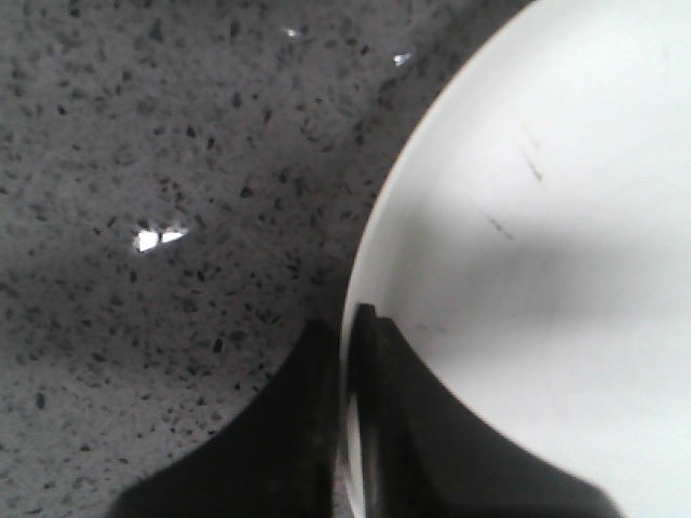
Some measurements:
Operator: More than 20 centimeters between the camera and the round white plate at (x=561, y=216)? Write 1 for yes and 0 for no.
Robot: 0
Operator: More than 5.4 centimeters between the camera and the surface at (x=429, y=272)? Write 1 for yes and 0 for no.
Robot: 1
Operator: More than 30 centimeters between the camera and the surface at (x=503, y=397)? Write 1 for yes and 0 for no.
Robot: 0
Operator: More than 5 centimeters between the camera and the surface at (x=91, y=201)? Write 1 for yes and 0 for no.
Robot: 1
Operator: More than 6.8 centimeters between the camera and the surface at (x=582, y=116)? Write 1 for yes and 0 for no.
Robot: 1
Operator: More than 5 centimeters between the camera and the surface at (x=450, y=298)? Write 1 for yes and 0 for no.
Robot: 1
